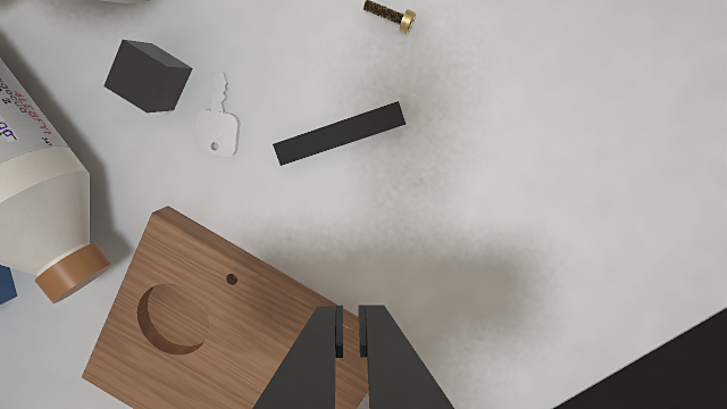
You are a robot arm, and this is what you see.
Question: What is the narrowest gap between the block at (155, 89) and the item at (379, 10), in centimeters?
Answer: 9 cm

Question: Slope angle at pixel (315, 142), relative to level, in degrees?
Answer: 0 degrees

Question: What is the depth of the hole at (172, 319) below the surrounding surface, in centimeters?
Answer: 1 cm

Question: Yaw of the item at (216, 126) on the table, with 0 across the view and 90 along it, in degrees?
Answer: 81 degrees

